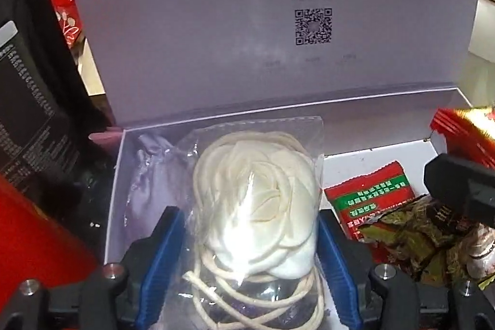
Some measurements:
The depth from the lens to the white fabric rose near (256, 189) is 10 cm.
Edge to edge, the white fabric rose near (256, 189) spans 4 cm.
